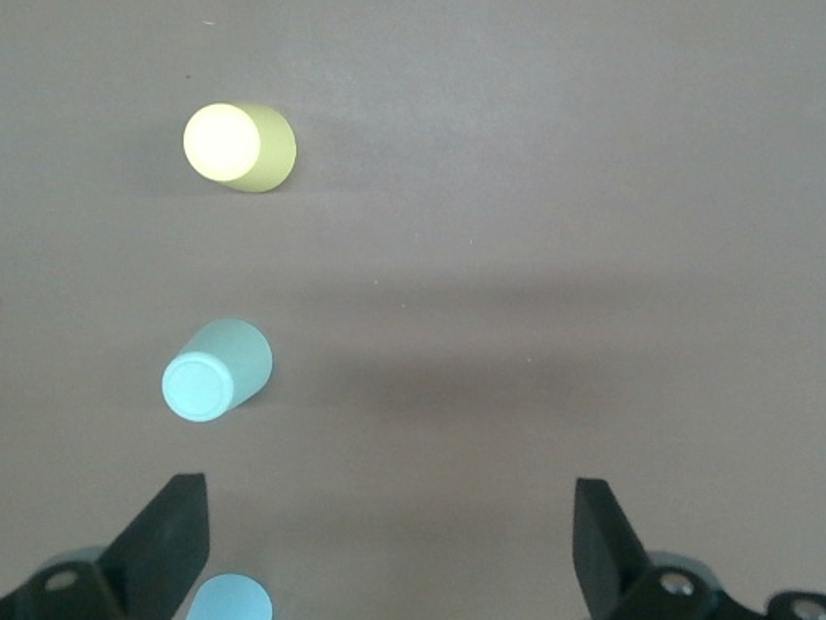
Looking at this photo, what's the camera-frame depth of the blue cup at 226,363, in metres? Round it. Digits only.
0.49
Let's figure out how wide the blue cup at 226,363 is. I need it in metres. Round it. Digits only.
0.06
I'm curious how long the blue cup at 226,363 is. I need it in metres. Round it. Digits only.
0.10
